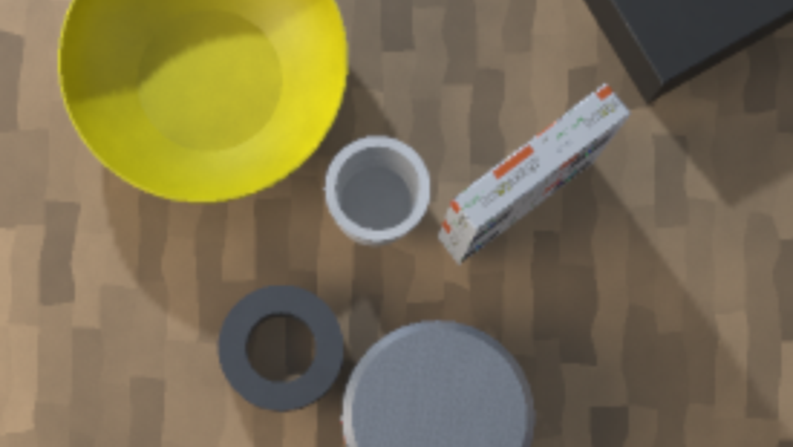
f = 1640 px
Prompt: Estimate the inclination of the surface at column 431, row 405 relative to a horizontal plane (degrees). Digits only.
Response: 0

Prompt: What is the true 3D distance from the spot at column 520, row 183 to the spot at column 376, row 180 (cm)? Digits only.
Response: 11.1

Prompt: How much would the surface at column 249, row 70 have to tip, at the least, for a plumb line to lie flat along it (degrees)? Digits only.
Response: 90

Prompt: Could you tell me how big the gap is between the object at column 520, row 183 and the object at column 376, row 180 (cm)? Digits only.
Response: 1.0

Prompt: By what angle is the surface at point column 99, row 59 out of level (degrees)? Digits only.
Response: 43

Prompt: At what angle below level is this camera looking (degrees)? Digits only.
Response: 81

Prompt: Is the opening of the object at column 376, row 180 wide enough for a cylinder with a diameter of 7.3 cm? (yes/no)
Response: No.

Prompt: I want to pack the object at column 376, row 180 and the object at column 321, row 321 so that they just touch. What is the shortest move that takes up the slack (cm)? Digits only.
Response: 3.1

